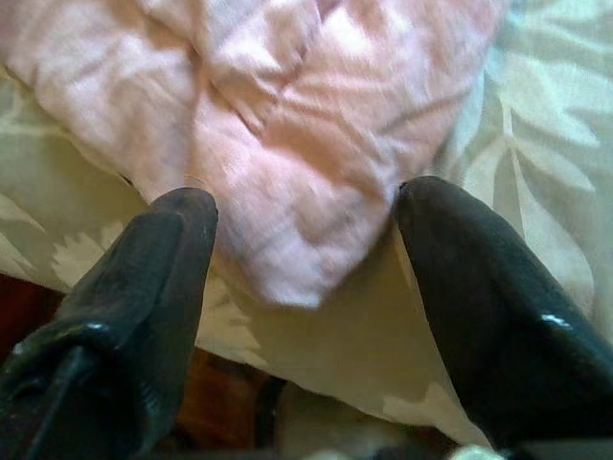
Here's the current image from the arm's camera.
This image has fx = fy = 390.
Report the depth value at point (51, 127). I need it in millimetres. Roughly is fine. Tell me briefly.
About 139 mm from the camera.
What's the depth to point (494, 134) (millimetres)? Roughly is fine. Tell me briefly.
It's roughly 99 mm from the lens.
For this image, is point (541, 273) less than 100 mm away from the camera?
yes
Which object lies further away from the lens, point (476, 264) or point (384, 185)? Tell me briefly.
Point (384, 185) is the more distant one.
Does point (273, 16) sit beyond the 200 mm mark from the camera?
no
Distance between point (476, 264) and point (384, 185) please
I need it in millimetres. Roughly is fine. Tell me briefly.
Approximately 37 mm.
